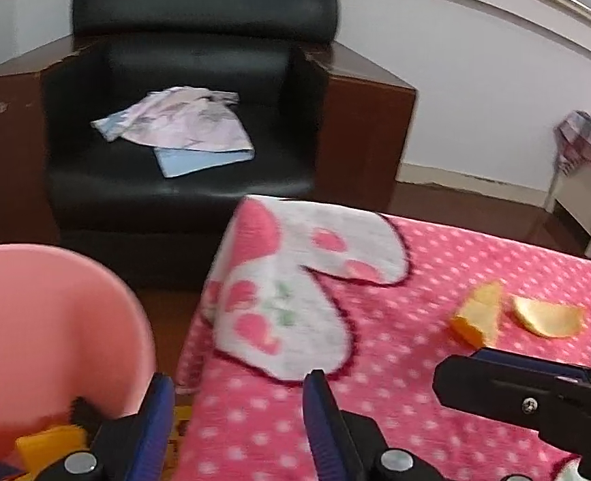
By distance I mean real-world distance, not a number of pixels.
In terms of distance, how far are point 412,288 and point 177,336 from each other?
0.64 metres

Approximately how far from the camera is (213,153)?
0.81 m

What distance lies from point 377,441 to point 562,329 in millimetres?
318

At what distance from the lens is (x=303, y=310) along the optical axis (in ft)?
0.98

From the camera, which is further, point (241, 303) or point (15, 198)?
point (15, 198)

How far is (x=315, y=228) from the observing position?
380 millimetres

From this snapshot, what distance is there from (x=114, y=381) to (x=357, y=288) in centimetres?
20.3

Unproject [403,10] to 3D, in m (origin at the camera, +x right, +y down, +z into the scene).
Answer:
(0.409, -0.827, 1.323)

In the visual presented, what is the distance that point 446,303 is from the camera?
330mm

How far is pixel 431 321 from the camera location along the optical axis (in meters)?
0.31

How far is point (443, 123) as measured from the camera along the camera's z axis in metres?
1.60

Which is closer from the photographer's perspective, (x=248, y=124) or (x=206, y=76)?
(x=248, y=124)

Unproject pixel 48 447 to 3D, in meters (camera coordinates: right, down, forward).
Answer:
(-0.188, 0.158, 0.254)

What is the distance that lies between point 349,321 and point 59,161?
2.335 ft

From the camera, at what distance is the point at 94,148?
78.6cm

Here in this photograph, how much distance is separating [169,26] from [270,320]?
110.5 centimetres

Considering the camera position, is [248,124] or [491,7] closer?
[248,124]

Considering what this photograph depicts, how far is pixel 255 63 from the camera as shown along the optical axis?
3.667 feet

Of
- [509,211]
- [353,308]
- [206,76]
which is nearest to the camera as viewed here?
[353,308]

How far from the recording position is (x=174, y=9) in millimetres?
1058

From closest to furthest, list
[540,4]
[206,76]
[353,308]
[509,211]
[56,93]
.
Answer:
[353,308]
[56,93]
[206,76]
[540,4]
[509,211]

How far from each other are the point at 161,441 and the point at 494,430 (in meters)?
0.23

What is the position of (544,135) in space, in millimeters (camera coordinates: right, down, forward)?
(1139, -493, 1635)
